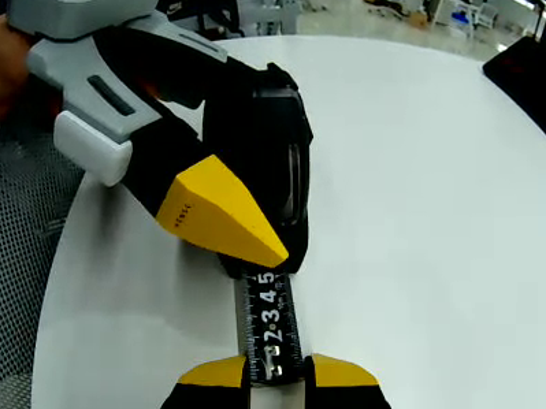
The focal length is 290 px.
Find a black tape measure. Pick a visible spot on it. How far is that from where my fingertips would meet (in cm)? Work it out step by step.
Where the fingertips would meet: pixel (286, 345), depth ≈ 12.5 cm
Black tape measure: pixel (267, 316), depth ≈ 13.1 cm
Ahead = object depth - fingertip depth = 13.1 - 12.5 = 0.6 cm
Right of the fingertips ≈ -0.9 cm
Down from the fingertips ≈ -1.3 cm
Straight-line distance = sqrt(ahead^2 + right^2 + down^2) = sqrt(0.6^2 + (-0.9)^2 + (-1.3)^2) = 1.7 cm
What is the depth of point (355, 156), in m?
0.216
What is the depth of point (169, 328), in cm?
13.5
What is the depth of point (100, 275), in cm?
15.1
